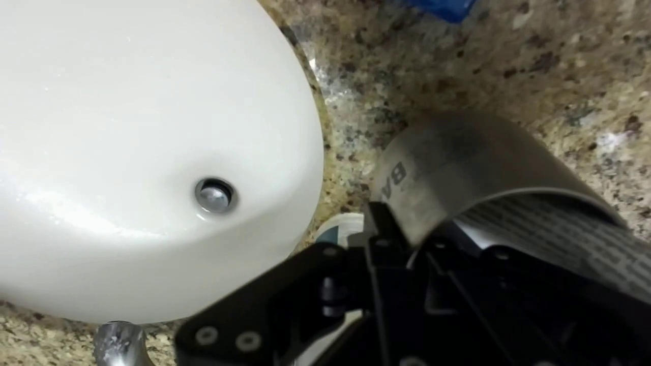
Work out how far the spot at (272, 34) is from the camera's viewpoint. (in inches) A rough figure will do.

9 in

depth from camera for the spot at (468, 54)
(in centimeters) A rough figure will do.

21 cm

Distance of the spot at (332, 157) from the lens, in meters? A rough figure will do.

0.26 m

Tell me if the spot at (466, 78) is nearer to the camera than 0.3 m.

Yes

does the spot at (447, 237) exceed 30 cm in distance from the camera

No

